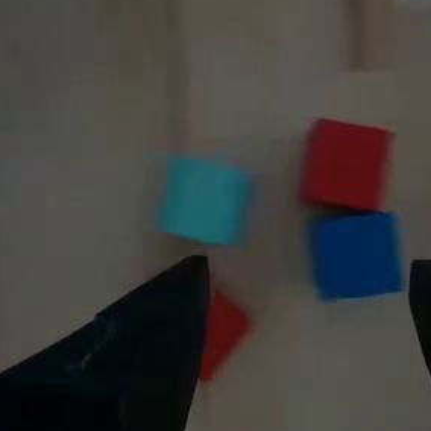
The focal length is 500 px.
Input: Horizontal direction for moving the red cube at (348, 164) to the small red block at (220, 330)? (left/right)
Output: Left.
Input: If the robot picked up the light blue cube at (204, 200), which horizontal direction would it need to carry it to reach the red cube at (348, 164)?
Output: Right.
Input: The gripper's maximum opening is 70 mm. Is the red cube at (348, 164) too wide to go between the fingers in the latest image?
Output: No.
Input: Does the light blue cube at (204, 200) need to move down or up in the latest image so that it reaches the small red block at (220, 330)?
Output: Down.
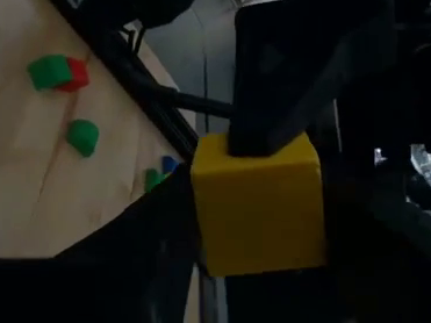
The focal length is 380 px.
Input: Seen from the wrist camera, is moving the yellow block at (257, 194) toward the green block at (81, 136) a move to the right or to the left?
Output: Left.
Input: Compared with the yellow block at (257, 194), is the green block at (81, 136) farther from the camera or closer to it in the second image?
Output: Farther.
